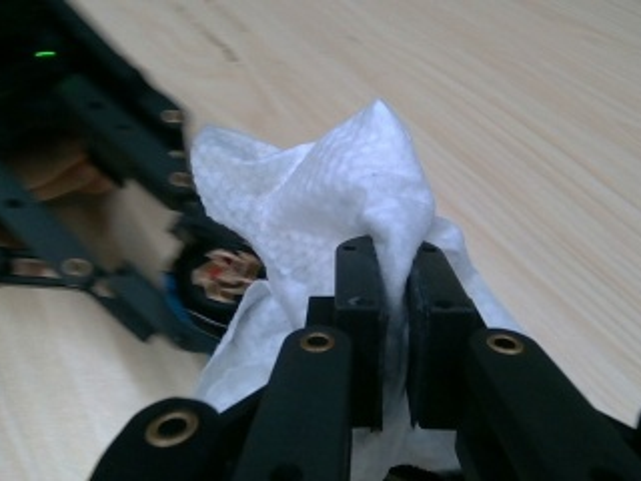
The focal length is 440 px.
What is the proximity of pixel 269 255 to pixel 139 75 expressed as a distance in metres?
0.082

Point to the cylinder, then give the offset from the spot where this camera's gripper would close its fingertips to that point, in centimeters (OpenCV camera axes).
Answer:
[219,275], offset (-4.2, 0.1, 1.1)

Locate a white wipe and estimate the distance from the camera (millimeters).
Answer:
(339, 201), 104 millimeters

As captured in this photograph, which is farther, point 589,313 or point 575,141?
point 575,141

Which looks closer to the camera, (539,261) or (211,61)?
(539,261)

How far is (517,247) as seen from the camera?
0.203m

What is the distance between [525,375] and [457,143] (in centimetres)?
20.5

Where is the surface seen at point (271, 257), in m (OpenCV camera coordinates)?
(-0.012, 0.004, 0.110)

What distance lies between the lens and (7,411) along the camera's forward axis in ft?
0.544

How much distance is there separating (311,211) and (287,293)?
0.071ft

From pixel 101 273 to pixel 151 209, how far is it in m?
0.096

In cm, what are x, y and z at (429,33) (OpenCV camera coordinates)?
(7.9, -14.9, 30.8)

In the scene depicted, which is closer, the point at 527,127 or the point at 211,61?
the point at 527,127

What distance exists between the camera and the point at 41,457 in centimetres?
15.7

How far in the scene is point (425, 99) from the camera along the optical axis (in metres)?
0.266

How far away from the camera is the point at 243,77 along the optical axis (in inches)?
11.05

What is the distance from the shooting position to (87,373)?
0.570 ft

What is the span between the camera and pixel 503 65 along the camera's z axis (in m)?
0.286

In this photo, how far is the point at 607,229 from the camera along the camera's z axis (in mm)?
208
